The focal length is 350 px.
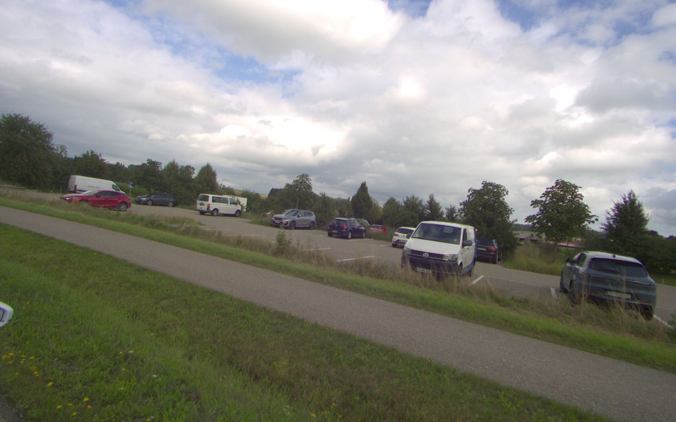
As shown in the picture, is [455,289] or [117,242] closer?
[455,289]

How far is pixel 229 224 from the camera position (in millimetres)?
25342

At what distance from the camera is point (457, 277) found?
33.3ft

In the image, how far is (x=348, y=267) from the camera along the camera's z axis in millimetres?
11975

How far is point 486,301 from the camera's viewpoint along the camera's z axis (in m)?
9.30

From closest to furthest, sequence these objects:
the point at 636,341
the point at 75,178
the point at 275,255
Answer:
the point at 636,341 < the point at 275,255 < the point at 75,178

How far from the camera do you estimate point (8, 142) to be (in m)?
38.3

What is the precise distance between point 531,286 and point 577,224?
10961 mm

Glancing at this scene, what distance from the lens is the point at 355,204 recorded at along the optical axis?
4526 cm

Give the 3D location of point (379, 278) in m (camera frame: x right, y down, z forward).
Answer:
(1.27, 1.80, 11.12)

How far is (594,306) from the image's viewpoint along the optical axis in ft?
28.7

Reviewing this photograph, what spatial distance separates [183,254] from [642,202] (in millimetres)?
33136

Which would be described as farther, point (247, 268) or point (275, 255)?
point (275, 255)

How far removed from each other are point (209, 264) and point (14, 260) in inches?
165

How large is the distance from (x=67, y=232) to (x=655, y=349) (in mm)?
16066

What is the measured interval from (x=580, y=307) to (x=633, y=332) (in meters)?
1.09

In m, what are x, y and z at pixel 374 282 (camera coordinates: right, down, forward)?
(0.95, 1.62, 9.42)

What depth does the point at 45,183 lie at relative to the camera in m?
42.7

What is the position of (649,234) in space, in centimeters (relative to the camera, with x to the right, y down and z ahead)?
(2452, 102, 2746)

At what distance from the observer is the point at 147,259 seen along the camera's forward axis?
29.8 feet

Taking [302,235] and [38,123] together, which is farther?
[38,123]

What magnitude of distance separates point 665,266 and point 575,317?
2463 centimetres

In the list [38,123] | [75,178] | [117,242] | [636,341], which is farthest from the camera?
[75,178]
